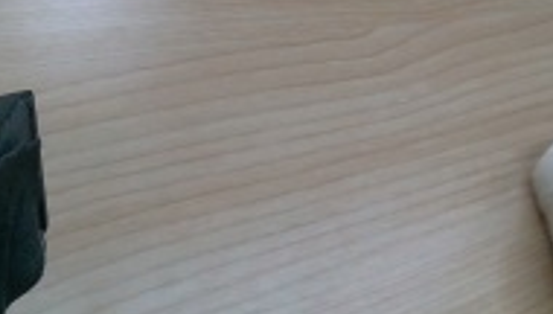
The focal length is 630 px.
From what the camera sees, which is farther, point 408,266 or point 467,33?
point 467,33

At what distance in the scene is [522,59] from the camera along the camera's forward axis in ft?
0.82

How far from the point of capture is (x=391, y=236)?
0.579 ft

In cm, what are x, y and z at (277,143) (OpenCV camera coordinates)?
(0.0, -0.4, 18.6)

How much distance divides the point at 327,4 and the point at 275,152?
0.263 feet

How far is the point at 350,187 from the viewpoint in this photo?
0.18m

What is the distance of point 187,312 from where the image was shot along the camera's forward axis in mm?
146

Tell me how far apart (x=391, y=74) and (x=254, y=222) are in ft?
0.28

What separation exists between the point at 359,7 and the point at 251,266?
125 mm

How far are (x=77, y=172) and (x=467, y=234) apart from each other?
0.360 ft

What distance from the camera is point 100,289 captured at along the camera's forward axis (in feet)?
0.47

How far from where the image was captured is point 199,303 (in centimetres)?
14.8

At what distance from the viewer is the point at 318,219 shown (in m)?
0.17

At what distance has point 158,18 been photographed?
20.5 cm

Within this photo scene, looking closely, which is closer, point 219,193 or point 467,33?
point 219,193

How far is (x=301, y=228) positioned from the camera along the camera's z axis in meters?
0.17

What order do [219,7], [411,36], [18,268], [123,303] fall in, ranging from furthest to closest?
[411,36] > [219,7] > [123,303] > [18,268]

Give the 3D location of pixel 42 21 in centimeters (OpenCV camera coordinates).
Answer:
(-7.2, -4.2, 18.9)

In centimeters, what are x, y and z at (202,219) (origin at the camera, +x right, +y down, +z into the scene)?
(-1.9, 1.6, 16.2)

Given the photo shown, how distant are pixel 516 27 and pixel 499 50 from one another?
0.02m

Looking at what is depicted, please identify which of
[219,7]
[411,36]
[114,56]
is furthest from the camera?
[411,36]

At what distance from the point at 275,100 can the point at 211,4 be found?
47mm

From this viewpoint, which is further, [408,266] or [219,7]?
[219,7]
